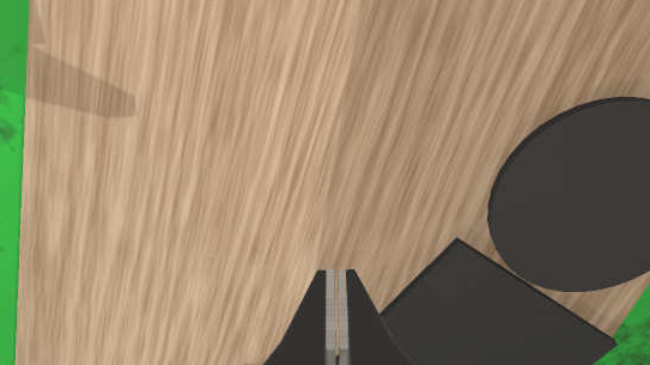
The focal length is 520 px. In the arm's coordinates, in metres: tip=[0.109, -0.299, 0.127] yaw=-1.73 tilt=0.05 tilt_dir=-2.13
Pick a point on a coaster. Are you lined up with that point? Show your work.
Coaster: at (601, 194)
Spot straight below the gripper: (328, 177)
Offset right in the image ≈ 0.104 m
Offset up in the image ≈ -0.010 m
Image right, in the arm's axes = (cos(yaw), sin(yaw)) = (cos(-1.73), sin(-1.73)) = (-0.159, -0.987)
Image up, in the arm's axes = (-sin(yaw), cos(yaw)) = (0.987, -0.159)
Move = offset right × image right + offset up × image up = 0.104 × (-0.159, -0.987) + (-0.010) × (0.987, -0.159) = (-0.026, -0.101) m
Target = tip + move = (0.109, -0.299) + (-0.026, -0.101) = (0.083, -0.400) m
Distance to move = √((-0.026)² + (-0.101)²) = 0.104 m
Lined up (within 0.02 m)? 0.104 ≥ 0.02, so no
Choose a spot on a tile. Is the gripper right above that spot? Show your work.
Tile: at (485, 336)
Spot straight below the gripper: (328, 177)
Offset right in the image ≈ 0.067 m
Offset up in the image ≈ -0.081 m
Image right, in the arm's axes = (cos(yaw), sin(yaw)) = (cos(-1.73), sin(-1.73)) = (-0.159, -0.987)
Image up, in the arm's axes = (-sin(yaw), cos(yaw)) = (0.987, -0.159)
Move = offset right × image right + offset up × image up = 0.067 × (-0.159, -0.987) + (-0.081) × (0.987, -0.159) = (-0.091, -0.053) m
Target = tip + move = (0.109, -0.299) + (-0.091, -0.053) = (0.018, -0.352) m
Distance to move = √((-0.091)² + (-0.053)²) = 0.105 m
Lined up (within 0.02 m)? 0.105 ≥ 0.02, so no
